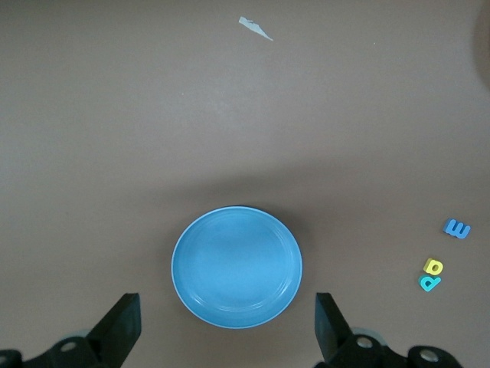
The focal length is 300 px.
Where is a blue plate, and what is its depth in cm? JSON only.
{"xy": [237, 266], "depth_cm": 46.6}
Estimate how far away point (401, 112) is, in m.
0.441
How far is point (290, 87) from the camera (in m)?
0.430
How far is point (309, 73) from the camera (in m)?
0.427
